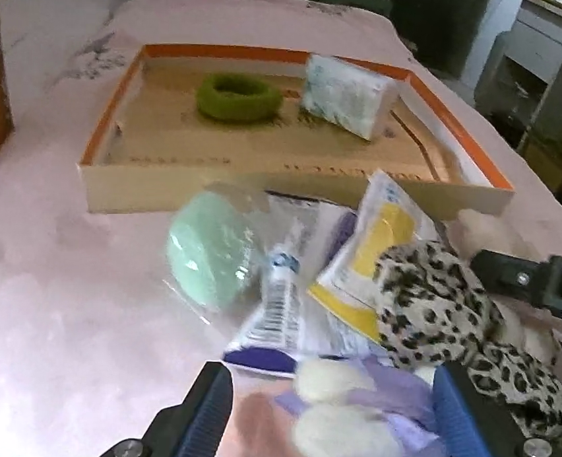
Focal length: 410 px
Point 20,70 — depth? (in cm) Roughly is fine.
31
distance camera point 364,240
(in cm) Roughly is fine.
18
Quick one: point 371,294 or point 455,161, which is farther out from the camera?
point 455,161
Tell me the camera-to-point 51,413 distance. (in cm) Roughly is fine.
14
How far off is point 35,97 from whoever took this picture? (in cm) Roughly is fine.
35
